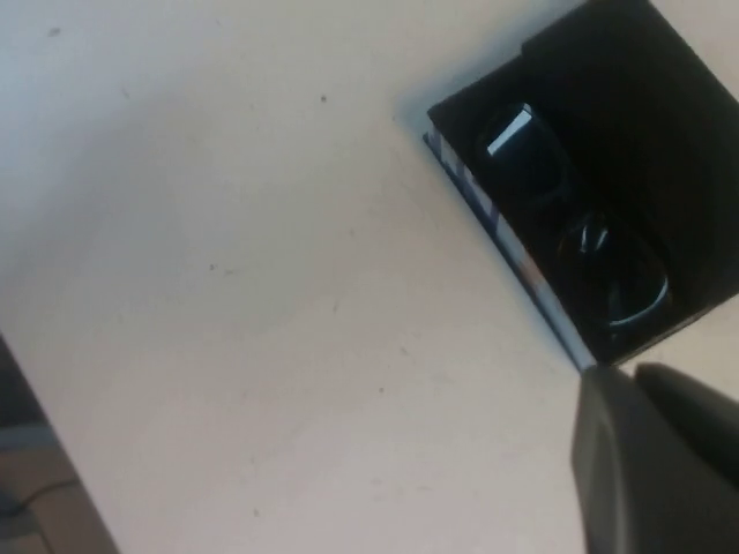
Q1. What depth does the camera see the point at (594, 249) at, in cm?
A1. Its depth is about 35.1 centimeters.

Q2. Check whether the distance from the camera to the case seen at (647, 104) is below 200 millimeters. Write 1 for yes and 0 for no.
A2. 0

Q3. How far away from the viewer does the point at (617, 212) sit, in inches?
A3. Somewhere near 14.0 inches.

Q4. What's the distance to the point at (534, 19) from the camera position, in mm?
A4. The point at (534, 19) sits about 432 millimeters away.

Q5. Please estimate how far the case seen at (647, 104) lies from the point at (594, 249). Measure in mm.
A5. Roughly 79 millimeters.

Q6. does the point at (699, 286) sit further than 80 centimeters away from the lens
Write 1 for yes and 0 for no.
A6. 0

